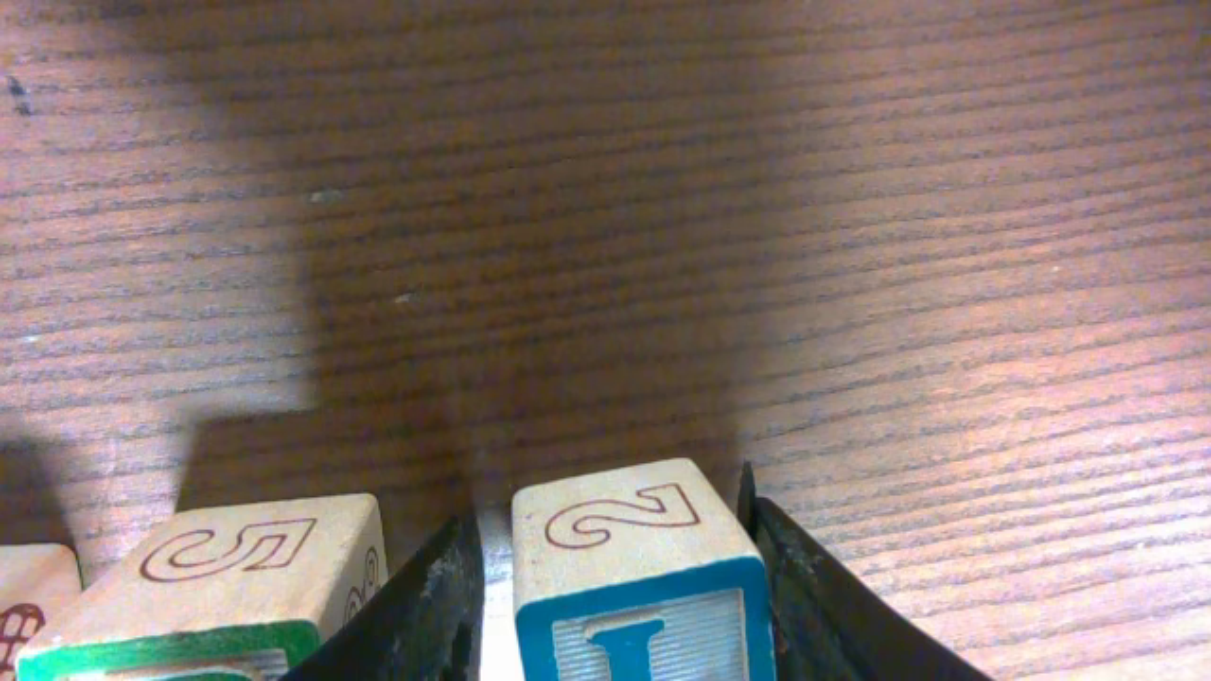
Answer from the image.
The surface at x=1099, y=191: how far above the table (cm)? 0.0 cm
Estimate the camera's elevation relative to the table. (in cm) 9.2 cm
